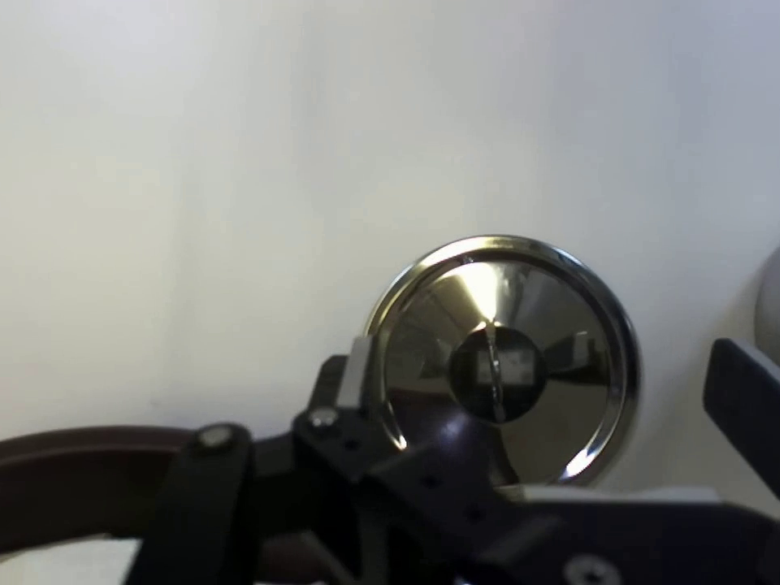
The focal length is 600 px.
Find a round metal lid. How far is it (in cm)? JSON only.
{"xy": [505, 370], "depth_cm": 21.5}
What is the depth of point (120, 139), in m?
0.236
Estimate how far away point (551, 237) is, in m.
0.221
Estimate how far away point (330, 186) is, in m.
0.229
